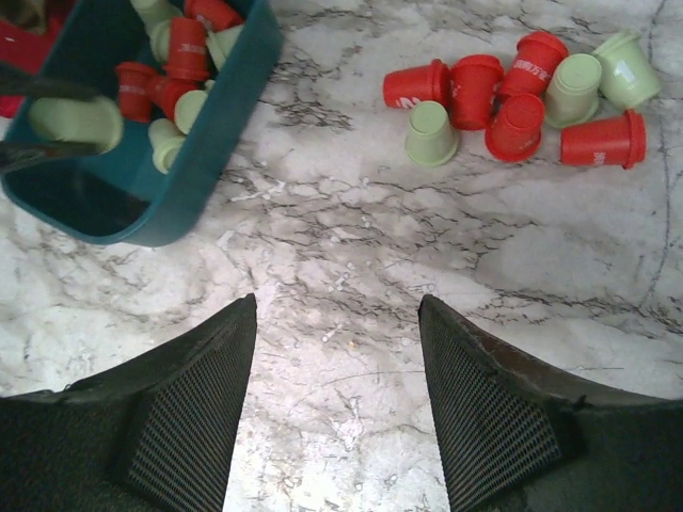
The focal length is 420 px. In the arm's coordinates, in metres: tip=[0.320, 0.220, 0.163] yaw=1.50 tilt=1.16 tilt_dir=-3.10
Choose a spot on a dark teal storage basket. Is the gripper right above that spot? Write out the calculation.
Dark teal storage basket: pixel (110, 197)
Going straight down, the gripper lands at: (390, 339)
Gap right in the image ≈ -0.244 m
Gap up in the image ≈ 0.127 m
Image right, in the arm's axes = (cos(yaw), sin(yaw)) = (cos(1.50), sin(1.50)) = (0.071, 0.997)
Image up, in the arm's axes = (-sin(yaw), cos(yaw)) = (-0.997, 0.071)
Move = gap right * image right + gap up * image up = -0.244 * (0.071, 0.997) + 0.127 * (-0.997, 0.071) = (-0.144, -0.234) m
Goal = tip + move = (0.320, 0.220) + (-0.144, -0.234) = (0.176, -0.014) m
Distance to move = sqrt((-0.144)^2 + (-0.234)^2) = 0.275 m
Lined up (within 0.02 m)? 0.275 >= 0.02, so no
